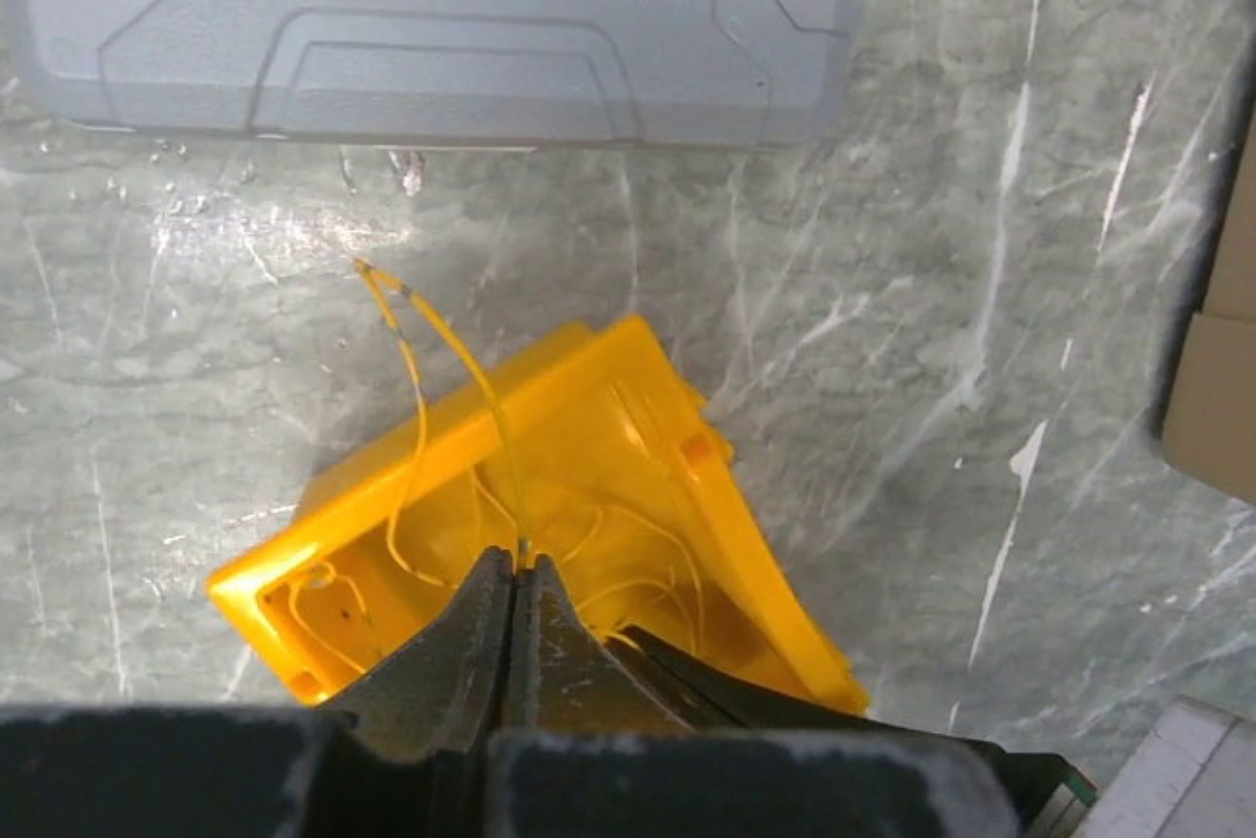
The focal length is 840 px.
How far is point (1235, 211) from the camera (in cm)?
26.2
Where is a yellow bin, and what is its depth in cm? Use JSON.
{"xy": [641, 521], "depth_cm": 27.9}
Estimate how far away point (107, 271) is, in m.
0.241
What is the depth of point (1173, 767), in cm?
13.2
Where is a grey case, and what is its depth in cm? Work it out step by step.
Location: (424, 72)
Edge pixels: (20, 74), (844, 74)
Apparent size = 844 - 20 = 824 px
True size ≈ 19.2 cm
Depth = focal length * true size / apparent size = 840 * 19.2 / 824 = 19.6 cm
